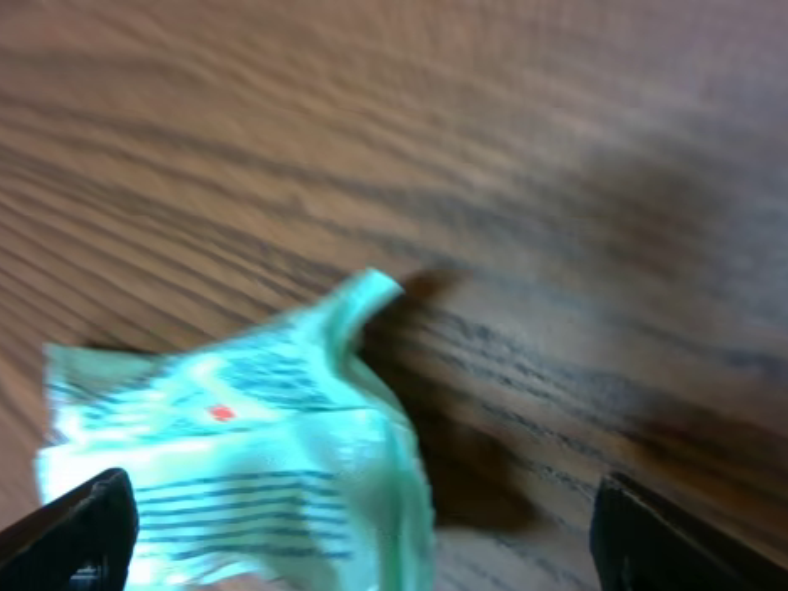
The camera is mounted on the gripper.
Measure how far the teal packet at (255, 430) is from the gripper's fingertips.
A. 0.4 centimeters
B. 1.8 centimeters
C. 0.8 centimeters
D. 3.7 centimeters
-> D
